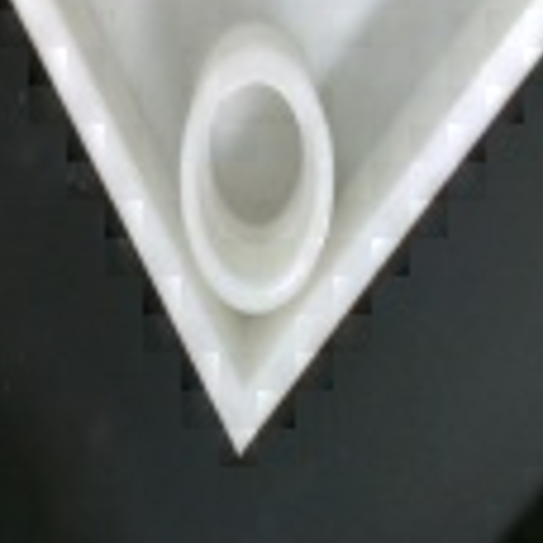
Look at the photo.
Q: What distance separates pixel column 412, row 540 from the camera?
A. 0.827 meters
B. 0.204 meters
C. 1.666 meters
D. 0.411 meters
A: B
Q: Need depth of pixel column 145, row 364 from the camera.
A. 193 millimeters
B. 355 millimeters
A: A
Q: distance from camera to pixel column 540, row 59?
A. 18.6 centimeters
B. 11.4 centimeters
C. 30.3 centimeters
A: A
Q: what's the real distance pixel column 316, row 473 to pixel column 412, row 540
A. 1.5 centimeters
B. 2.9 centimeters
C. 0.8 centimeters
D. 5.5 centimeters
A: B
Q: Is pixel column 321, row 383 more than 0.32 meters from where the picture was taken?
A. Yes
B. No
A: B
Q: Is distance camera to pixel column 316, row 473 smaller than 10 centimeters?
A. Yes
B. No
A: B
